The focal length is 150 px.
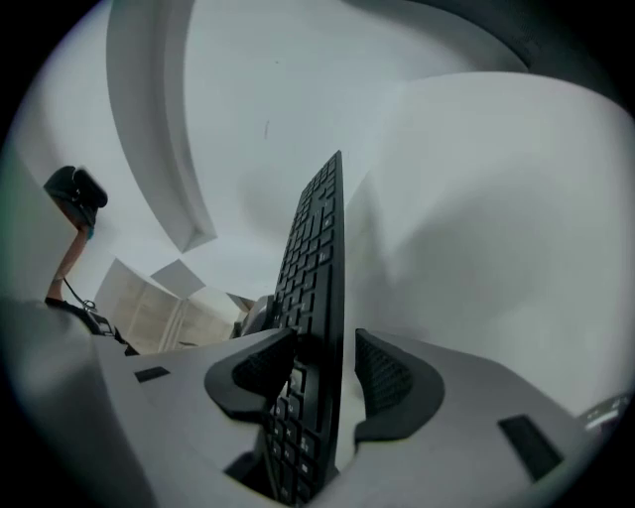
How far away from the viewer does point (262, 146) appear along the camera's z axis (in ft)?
1.213

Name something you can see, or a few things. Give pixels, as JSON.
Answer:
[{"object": "keyboard", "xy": [318, 237]}]

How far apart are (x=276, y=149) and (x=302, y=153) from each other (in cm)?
7.7

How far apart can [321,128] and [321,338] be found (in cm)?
44.1

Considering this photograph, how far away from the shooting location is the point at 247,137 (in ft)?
1.138

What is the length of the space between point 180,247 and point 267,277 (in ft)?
1.771

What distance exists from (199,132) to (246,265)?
61.0 centimetres

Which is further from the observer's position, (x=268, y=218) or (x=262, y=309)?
(x=268, y=218)

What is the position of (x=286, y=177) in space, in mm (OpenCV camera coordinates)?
(-105, -245, 448)

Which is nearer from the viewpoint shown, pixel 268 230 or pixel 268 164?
pixel 268 164

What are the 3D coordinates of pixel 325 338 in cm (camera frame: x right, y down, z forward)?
(0.5, 5.6, 9.0)

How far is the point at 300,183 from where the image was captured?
1.511 ft

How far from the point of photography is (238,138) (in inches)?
13.73

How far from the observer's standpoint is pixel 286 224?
2.048ft

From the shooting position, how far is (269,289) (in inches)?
31.75

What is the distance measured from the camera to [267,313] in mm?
152

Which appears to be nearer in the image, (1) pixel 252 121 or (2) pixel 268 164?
(1) pixel 252 121

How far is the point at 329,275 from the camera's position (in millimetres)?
110
